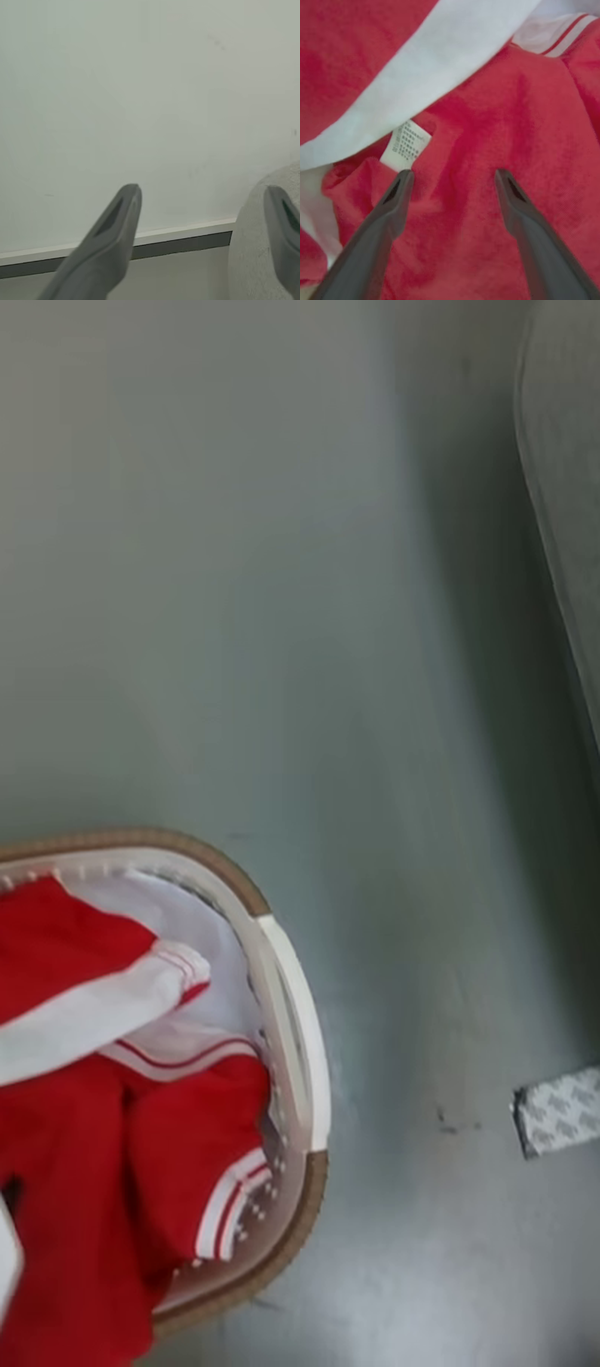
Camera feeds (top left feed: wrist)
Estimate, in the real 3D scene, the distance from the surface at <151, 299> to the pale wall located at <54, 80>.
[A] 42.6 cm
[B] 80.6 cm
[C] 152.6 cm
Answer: [A] 42.6 cm
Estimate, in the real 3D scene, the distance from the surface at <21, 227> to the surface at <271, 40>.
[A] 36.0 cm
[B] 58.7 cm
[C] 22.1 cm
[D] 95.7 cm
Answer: [B] 58.7 cm
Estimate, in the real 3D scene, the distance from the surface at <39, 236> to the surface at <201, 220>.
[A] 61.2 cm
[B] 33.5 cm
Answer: [B] 33.5 cm
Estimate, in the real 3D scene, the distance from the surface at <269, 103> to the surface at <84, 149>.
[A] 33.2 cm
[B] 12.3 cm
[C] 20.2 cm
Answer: [A] 33.2 cm
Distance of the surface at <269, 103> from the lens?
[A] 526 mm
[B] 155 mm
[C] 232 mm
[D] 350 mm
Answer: [A] 526 mm
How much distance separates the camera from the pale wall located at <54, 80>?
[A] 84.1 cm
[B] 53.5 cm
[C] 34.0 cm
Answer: [B] 53.5 cm
